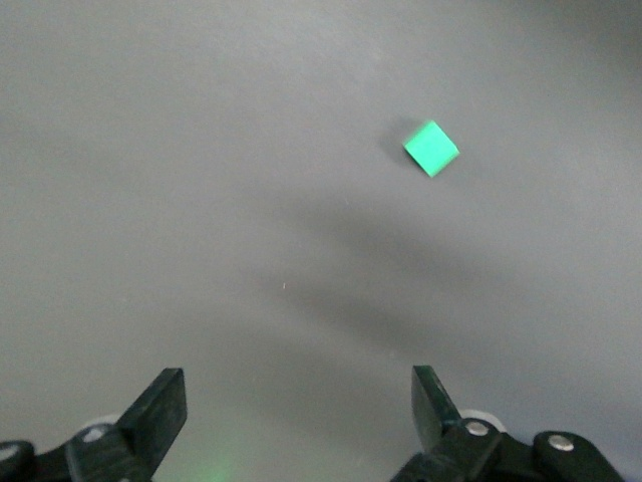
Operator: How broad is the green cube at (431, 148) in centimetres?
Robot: 4.6 cm
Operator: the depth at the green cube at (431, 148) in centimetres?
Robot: 39.6 cm
